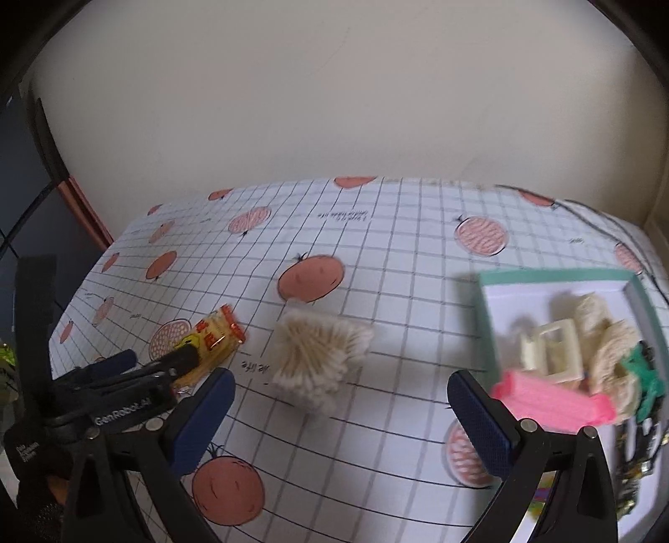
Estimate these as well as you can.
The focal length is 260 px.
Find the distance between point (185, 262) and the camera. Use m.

Roughly 0.342 meters.

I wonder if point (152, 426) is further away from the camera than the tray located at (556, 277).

No.

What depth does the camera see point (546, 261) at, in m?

Roughly 0.212 meters.

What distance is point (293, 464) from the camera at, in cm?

Roughly 15.2 centimeters.

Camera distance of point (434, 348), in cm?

Roughly 18.8 centimeters.

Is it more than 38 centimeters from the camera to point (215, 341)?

No.

